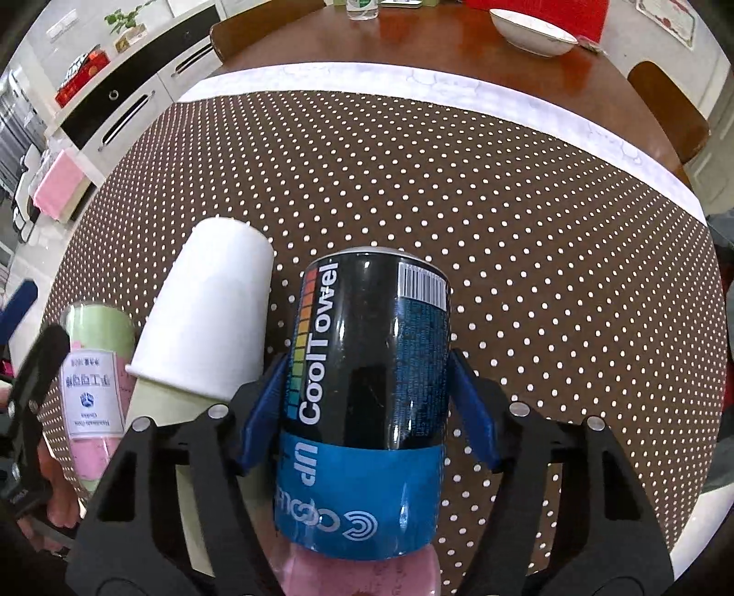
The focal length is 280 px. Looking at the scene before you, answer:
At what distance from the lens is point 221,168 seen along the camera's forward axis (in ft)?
0.723

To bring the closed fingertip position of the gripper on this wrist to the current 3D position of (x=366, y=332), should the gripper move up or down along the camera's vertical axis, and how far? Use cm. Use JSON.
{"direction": "up", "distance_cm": 2.2}

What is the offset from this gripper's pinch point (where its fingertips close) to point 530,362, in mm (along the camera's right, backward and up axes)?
(87, -2, -5)

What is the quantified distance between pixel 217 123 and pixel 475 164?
0.289 metres

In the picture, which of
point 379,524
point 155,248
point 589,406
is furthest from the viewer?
point 155,248

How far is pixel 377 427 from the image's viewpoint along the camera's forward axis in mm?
78

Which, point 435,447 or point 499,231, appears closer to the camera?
point 435,447

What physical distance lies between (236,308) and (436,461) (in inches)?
3.93

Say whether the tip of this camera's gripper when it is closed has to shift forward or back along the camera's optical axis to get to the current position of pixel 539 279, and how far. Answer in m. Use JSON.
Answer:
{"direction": "forward", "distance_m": 0.020}

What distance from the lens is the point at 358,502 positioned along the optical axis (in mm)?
67

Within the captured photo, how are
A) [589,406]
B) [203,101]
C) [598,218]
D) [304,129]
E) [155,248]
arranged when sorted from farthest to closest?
1. [203,101]
2. [304,129]
3. [155,248]
4. [598,218]
5. [589,406]

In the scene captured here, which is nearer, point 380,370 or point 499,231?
point 380,370

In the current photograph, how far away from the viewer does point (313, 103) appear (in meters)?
0.245

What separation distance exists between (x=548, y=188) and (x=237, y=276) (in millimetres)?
219

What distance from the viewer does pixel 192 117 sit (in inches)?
11.18

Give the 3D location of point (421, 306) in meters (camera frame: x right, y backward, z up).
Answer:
(0.019, -0.098, -0.007)

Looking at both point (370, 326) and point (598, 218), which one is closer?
point (370, 326)

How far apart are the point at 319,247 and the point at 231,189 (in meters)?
0.105

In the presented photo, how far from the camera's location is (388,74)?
262 millimetres

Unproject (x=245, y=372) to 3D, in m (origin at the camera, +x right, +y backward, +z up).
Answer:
(-0.050, -0.105, -0.035)

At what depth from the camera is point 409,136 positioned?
20.8 centimetres

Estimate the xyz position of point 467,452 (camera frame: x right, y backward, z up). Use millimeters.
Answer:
(50, -117, -82)

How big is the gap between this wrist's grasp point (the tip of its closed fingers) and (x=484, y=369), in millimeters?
60

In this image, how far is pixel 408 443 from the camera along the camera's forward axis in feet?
0.257

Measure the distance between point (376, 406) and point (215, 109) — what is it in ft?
1.287

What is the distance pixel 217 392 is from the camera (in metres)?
0.090

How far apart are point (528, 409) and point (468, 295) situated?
85mm
